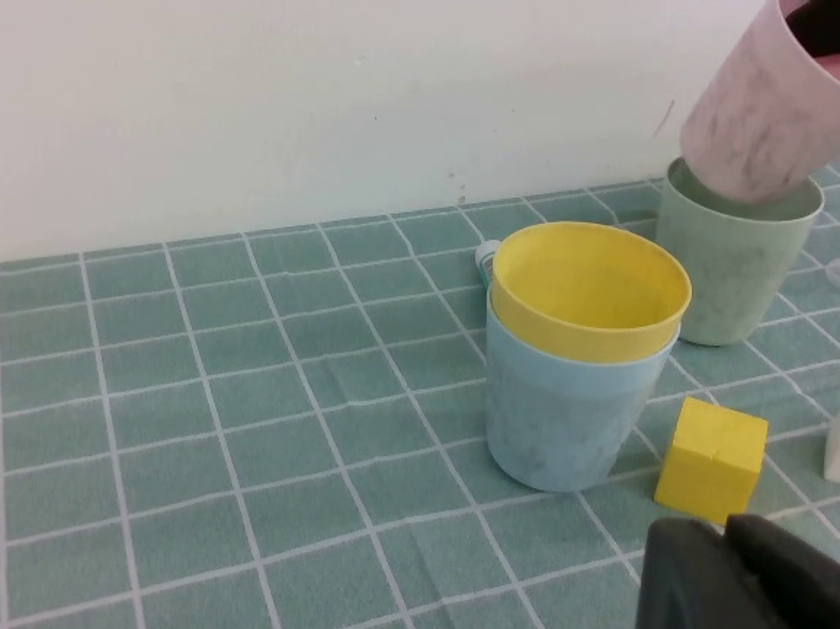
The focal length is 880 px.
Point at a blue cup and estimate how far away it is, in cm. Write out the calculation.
Position in the image: (564, 414)
Endpoints: (487, 392), (638, 415)
Size in pixels = sqrt((638 - 487)^2 + (415 - 392)^2) = 153 px
Actual size: about 6.5 cm
Distance from the camera = focal length * actual size / size in pixels = 880 * 6.5 / 153 = 37.4 cm
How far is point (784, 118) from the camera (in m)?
0.419
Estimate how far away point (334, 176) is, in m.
0.581
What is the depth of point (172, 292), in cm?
52.8
